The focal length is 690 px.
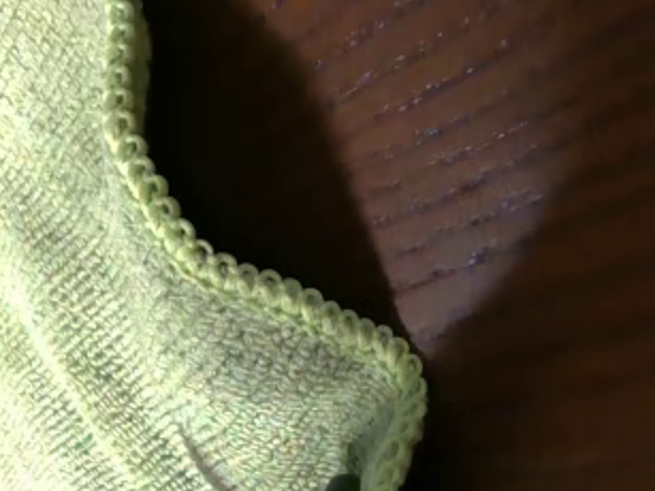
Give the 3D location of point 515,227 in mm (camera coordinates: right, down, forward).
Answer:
(19, -2, 68)

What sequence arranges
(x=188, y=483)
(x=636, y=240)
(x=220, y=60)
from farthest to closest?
(x=188, y=483) → (x=220, y=60) → (x=636, y=240)

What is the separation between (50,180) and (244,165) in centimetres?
4.1

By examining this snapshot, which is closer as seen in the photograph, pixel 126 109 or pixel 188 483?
pixel 126 109

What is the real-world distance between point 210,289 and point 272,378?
15 mm

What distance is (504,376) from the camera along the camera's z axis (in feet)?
0.247

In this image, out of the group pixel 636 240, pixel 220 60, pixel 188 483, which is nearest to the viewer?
pixel 636 240

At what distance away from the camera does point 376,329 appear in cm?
8.4

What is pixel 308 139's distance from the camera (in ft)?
0.266

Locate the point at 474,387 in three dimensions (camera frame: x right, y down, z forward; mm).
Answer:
(17, 16, 78)

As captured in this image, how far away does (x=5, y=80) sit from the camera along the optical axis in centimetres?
11.3

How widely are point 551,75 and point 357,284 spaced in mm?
34

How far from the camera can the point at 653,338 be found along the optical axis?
63mm

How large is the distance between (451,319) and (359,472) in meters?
0.028

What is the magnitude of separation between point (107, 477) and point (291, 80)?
8.8cm

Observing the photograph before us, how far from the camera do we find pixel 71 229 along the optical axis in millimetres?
113

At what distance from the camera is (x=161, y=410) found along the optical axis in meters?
0.112

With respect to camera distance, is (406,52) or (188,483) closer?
(406,52)

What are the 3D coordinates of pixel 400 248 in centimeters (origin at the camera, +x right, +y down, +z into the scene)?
(0.8, 0.0, 7.8)

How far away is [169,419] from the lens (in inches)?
4.36

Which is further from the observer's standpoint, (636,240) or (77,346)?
(77,346)

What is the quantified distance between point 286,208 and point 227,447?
0.041 meters

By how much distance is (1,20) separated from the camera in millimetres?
109
